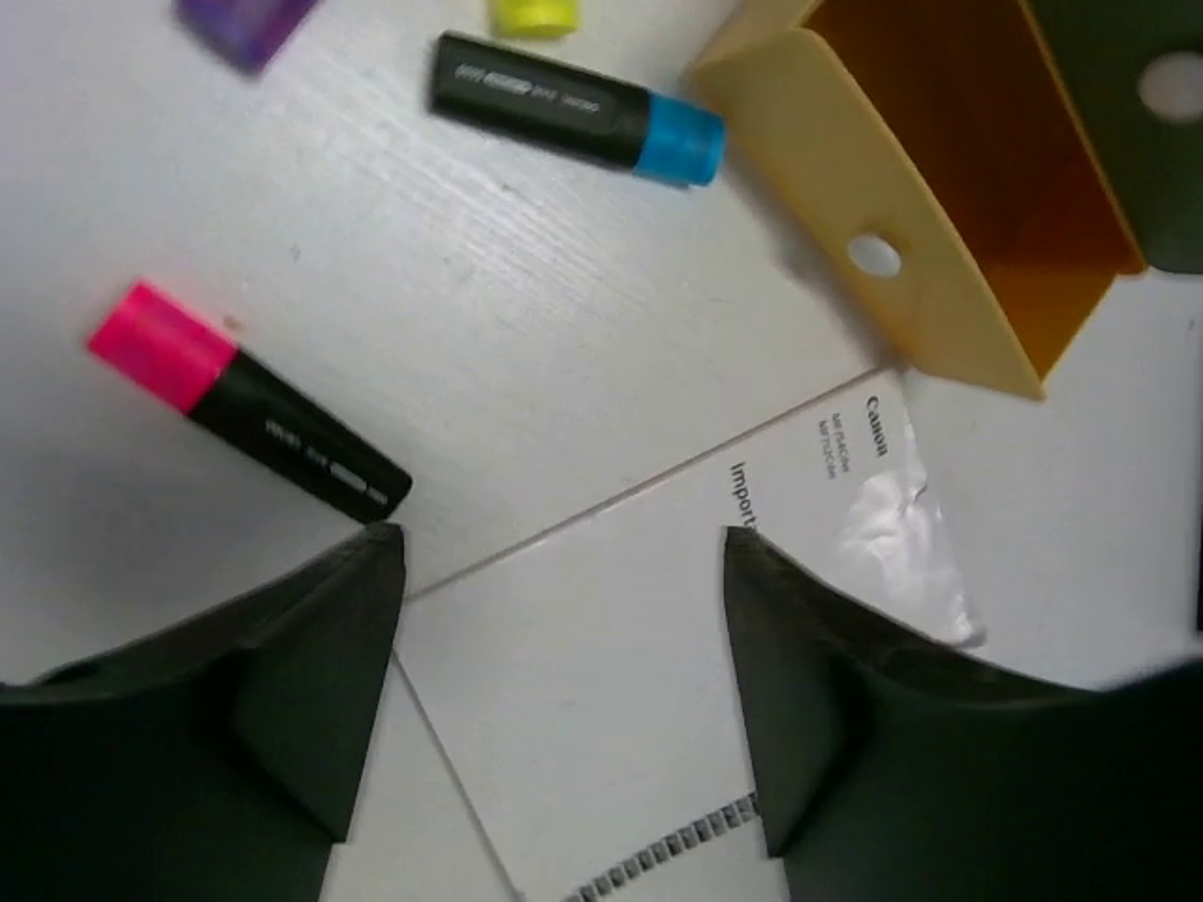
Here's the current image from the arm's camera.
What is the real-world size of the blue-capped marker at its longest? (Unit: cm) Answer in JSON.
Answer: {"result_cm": 10.5}
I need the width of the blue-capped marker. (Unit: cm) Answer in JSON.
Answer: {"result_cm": 2.6}
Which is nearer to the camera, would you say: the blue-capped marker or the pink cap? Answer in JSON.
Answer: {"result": "pink cap"}
